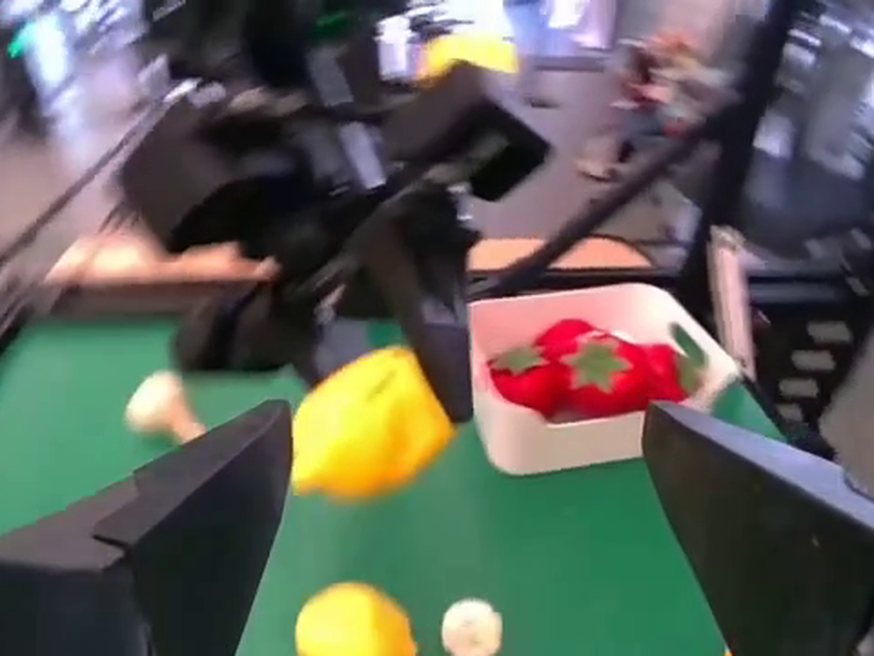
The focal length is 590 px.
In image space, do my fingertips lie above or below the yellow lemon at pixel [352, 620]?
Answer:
Above
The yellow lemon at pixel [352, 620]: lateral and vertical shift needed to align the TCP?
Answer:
Left: 0.049 m; down: 0.209 m
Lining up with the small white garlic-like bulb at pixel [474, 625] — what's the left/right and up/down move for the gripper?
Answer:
Right: 0.021 m; down: 0.223 m
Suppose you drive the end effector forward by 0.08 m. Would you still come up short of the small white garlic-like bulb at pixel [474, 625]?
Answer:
Yes
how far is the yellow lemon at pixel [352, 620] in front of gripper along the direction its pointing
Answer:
Approx. 0.159 m
